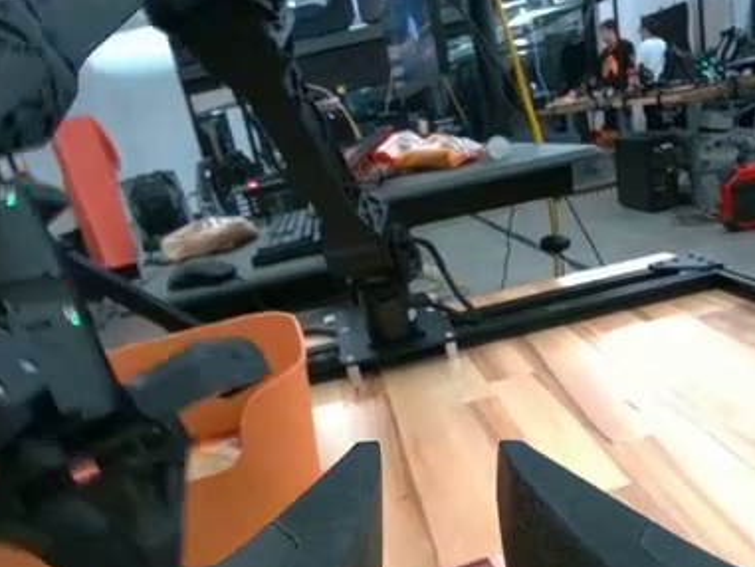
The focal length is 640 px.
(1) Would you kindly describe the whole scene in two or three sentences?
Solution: Black robotic equipment stands over a light wood-patterned surface edged by a dark frame, with an orange container on the left. Behind it, a dark table holds a keyboard and some packages. Farther back, people and more equipment can be seen in a large indoor room.
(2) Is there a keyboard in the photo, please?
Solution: Yes, there is a keyboard on the dark table in the background.
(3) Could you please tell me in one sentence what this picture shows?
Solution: A gripper's view of a robotics workspace shows black robot arms, an orange container and a wood-patterned work surface.
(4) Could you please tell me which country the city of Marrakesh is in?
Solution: Marrakesh is in Morocco.
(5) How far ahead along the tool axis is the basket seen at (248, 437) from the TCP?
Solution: ~24.4 cm
